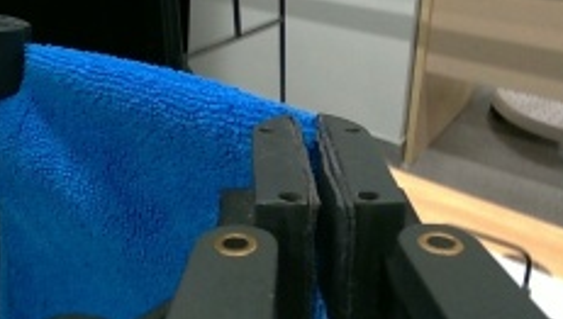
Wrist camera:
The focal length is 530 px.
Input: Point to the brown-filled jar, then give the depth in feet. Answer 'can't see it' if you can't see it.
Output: can't see it
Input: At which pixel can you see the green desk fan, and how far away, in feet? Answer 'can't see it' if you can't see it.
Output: can't see it
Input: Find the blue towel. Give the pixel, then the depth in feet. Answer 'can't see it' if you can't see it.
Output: column 120, row 186, 0.5 feet
